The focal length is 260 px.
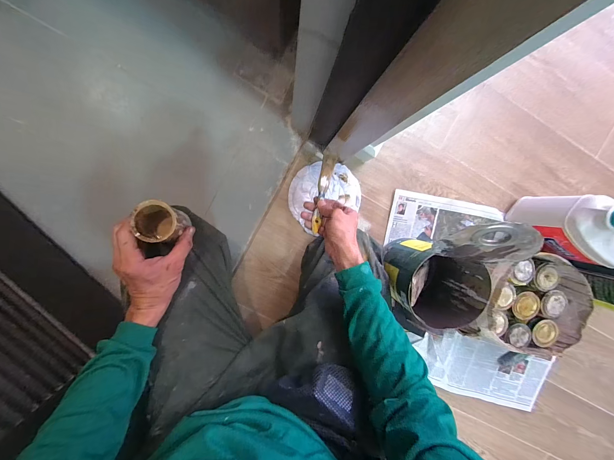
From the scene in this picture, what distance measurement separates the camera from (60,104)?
624 mm

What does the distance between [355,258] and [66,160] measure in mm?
730

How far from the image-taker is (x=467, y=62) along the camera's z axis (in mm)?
193

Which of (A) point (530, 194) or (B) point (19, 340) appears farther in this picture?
(A) point (530, 194)

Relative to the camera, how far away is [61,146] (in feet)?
2.09

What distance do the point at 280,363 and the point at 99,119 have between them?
71.0 centimetres

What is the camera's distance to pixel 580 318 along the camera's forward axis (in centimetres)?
69.1

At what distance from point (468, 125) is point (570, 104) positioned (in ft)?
0.98

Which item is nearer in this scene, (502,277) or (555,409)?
(502,277)

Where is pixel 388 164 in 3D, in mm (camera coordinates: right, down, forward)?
(211, -170, 687)

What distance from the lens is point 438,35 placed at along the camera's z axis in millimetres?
183

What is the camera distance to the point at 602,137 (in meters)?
0.72

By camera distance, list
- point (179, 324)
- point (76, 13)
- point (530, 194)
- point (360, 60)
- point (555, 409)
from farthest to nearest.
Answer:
point (555, 409), point (530, 194), point (76, 13), point (179, 324), point (360, 60)

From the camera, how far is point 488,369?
0.78 m

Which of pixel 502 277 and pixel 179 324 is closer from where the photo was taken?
pixel 179 324

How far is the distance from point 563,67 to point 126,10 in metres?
1.12

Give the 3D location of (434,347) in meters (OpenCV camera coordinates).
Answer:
(0.359, 0.333, 0.744)

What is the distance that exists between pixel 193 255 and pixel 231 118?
15.70 inches

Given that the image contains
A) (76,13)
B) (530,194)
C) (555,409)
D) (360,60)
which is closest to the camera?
(360,60)

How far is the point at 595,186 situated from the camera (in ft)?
2.47

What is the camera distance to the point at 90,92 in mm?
633

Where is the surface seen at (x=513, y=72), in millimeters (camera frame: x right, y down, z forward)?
(561, -428, 716)

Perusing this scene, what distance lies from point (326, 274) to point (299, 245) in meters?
0.15
